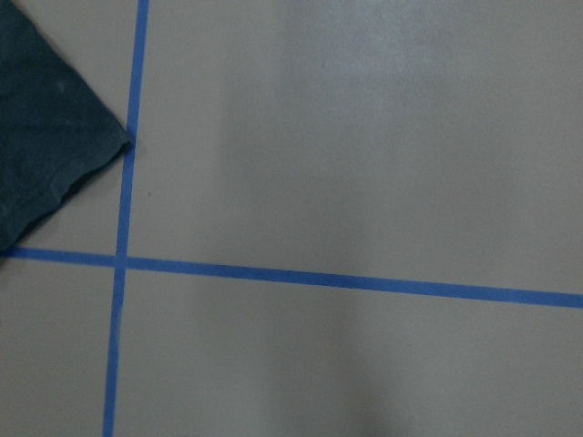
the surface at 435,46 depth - 29 cm
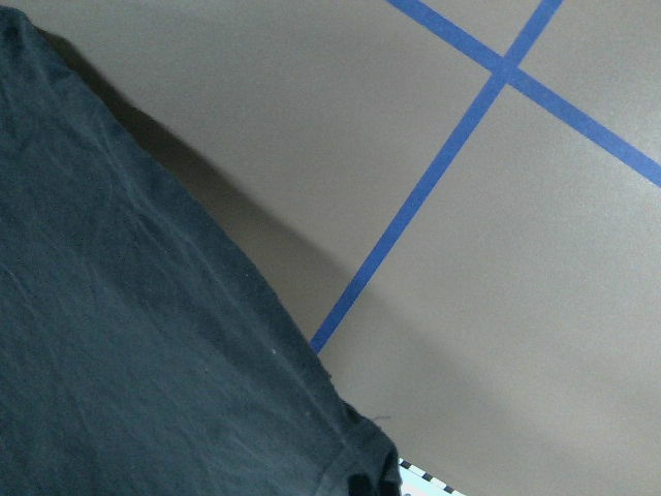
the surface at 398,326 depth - 33 cm
